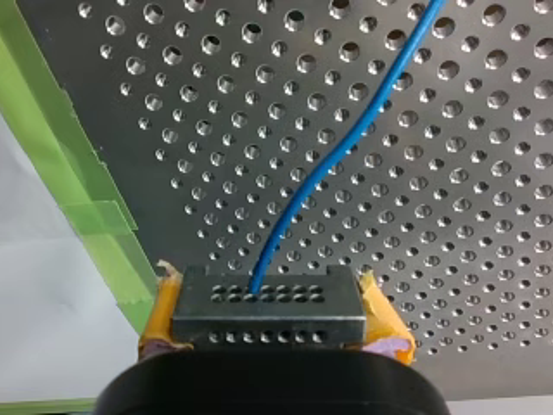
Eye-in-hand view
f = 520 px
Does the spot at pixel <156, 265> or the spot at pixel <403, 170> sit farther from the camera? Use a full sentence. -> Given the spot at pixel <156, 265> and the spot at pixel <403, 170>, the farther one from the lens is the spot at pixel <156, 265>.
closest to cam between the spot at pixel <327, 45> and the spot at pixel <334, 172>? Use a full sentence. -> Looking at the spot at pixel <327, 45> and the spot at pixel <334, 172>, the camera sits closer to the spot at pixel <327, 45>.
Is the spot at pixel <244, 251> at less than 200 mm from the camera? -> No
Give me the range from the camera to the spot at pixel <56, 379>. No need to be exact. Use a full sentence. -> Relative to the camera, the spot at pixel <56, 379> sits at a depth of 464 mm.
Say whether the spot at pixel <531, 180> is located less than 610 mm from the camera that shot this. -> Yes
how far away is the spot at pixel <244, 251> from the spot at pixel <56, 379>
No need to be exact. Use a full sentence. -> Between the spot at pixel <56, 379> and the spot at pixel <244, 251>, the distance is 257 mm.
